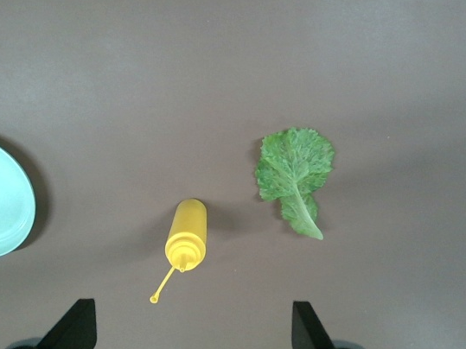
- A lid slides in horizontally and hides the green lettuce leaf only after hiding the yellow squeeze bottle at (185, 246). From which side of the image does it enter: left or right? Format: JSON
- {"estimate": "left"}
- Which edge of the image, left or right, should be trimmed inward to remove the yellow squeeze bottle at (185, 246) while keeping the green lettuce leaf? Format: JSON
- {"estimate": "left"}
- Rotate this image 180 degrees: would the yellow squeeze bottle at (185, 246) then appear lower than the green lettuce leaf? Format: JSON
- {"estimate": "no"}
